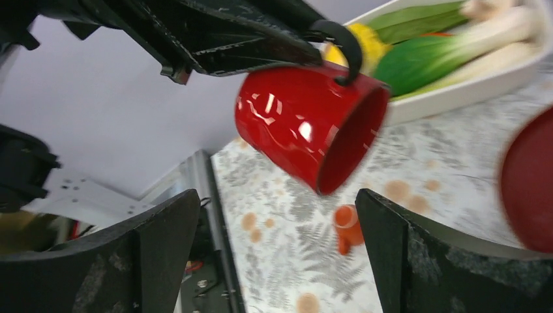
Does the red plate at pixel (527, 171) need to move down or up in the image so that it reaches the black handle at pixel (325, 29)?
Answer:
up
Does a forward translation of 4 cm carry the gripper's fingertips past the point level with the black handle? Return a boolean.
Answer:
False
In the camera image, which side of the red plate at pixel (527, 171) is the gripper on: left or right?
Answer:
left
Tell me whether the black handle has to head closer to the camera or farther from the camera to reach the red plate at pixel (527, 171).
Answer:
farther
From the gripper, is the black handle toward the left or right edge of the image?
Answer:
right
